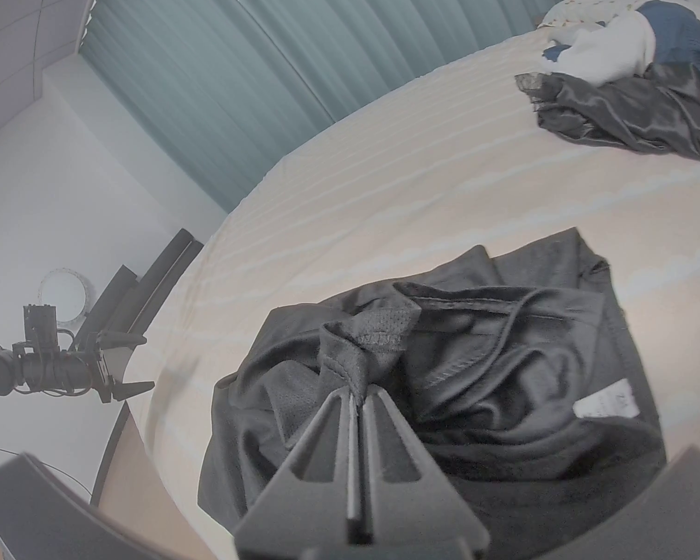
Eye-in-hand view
**Between the spot at (172, 341) and the spot at (468, 112), which is nearer the lens?**
The spot at (468, 112) is closest.

**Is the spot at (229, 60) less than 300 centimetres from the camera?**
Yes.

**What is the depth value of the spot at (454, 153)? A rough figure will do.**
Estimated at 28 centimetres.

**Would you say the spot at (141, 252) lies more than 100 centimetres from where the camera is?**
Yes.

**What is the depth value of the spot at (195, 242)? A rough figure will do.**
Around 211 centimetres.

**what is distance between the spot at (468, 112) and the spot at (192, 238)
A rough figure will do.**
Around 248 centimetres.

**Is the spot at (192, 238) less than 80 centimetres out from the lens?**
No.

